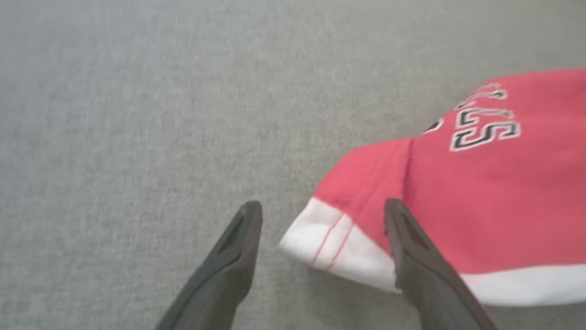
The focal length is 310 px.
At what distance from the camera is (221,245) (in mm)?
84

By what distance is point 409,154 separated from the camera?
0.412 feet

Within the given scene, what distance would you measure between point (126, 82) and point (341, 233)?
0.135 m

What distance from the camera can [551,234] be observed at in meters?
0.102

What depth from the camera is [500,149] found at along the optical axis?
0.383 ft

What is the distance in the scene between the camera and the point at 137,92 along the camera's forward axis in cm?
16.4

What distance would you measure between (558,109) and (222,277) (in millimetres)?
154

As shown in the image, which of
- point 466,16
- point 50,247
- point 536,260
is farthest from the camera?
point 466,16

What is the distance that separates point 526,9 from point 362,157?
283 millimetres

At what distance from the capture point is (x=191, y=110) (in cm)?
16.0

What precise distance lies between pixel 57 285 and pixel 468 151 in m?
0.163

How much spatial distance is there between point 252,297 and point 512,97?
142 millimetres

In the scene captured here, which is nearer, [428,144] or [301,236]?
[301,236]

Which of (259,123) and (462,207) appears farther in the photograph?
(259,123)

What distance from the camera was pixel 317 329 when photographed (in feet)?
0.371

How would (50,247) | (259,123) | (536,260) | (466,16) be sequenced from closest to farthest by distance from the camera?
1. (536,260)
2. (50,247)
3. (259,123)
4. (466,16)

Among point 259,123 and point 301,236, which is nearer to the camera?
point 301,236

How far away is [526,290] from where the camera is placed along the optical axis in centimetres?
9.5

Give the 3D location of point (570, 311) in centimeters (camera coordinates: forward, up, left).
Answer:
(12.4, -6.7, -12.7)

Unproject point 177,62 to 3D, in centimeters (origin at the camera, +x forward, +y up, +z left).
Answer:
(17.8, 5.6, 6.3)

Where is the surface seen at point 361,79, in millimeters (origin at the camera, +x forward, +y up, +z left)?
(185, 51, -41)

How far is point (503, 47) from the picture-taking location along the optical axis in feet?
0.731

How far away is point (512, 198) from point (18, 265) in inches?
7.28
